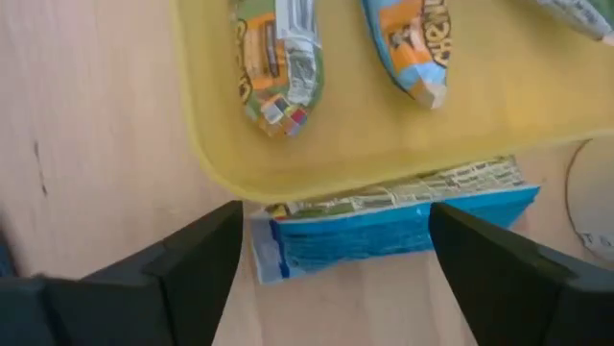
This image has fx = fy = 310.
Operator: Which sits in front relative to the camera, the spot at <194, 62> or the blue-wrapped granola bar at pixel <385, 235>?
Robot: the blue-wrapped granola bar at pixel <385, 235>
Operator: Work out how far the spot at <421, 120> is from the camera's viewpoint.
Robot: 147 millimetres
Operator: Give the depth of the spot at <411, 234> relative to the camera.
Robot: 112 millimetres
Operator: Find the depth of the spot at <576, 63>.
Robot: 164 millimetres
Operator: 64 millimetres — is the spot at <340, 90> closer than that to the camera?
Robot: no
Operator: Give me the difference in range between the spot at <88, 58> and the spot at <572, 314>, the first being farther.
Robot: 69 millimetres
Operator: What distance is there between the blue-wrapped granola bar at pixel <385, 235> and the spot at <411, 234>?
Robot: 10 millimetres
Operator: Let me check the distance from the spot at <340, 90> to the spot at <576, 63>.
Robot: 134 millimetres
